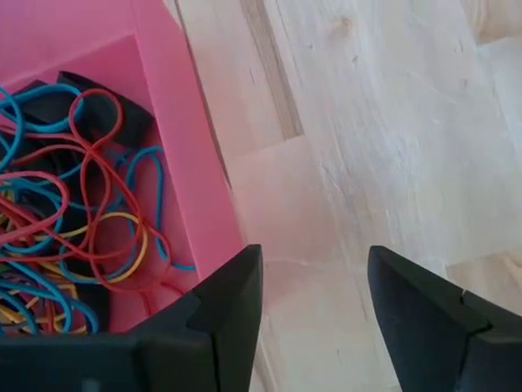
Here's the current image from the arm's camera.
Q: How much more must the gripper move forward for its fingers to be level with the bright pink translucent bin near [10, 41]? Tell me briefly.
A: Approx. 0.118 m.
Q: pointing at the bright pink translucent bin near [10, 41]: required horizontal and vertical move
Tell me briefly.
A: The move is 0.166 m to the left and 0.072 m up.
